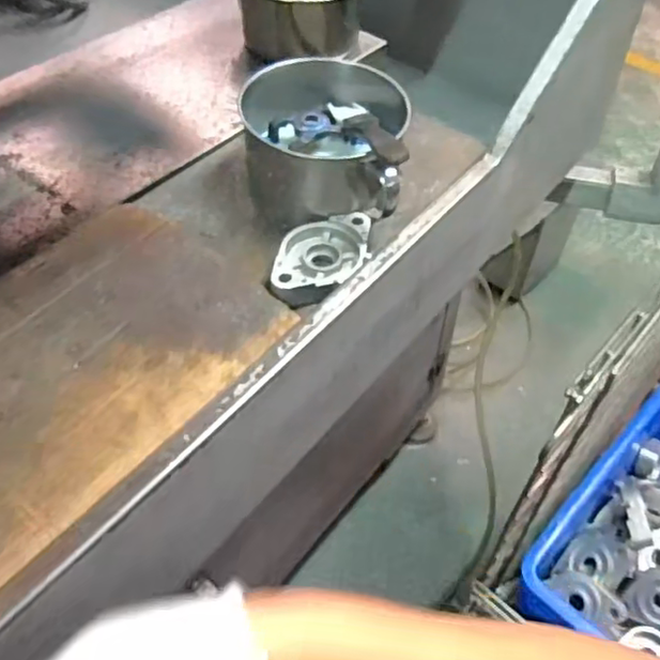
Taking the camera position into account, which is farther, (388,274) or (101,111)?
(101,111)

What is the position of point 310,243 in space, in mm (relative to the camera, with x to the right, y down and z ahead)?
(-13, -72, 531)

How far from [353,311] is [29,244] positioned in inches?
11.09

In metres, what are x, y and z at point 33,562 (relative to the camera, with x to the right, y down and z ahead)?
(-0.151, 0.118, 0.368)

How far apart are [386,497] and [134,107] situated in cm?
87.7

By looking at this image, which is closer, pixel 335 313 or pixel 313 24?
pixel 335 313

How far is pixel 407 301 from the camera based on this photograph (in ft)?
1.865

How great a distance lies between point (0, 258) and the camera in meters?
0.552

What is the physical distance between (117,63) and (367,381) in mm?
457

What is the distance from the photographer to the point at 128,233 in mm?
506

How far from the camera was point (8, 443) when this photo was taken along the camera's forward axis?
0.418 meters

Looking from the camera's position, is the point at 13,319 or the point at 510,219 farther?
the point at 510,219

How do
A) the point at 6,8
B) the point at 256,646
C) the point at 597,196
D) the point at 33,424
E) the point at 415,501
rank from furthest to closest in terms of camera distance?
the point at 415,501, the point at 6,8, the point at 597,196, the point at 33,424, the point at 256,646

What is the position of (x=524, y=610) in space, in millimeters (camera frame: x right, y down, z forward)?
(223, 312, 752)

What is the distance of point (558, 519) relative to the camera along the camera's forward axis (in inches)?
30.69

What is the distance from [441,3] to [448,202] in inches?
19.54

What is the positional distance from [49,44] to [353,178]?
0.710 metres

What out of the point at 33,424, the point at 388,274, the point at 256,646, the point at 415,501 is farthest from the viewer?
the point at 415,501

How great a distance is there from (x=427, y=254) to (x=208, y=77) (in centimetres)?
35.5

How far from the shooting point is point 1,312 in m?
0.469

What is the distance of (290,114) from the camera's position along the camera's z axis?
567 mm

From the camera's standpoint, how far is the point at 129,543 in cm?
39.5

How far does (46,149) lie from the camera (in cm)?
63.2
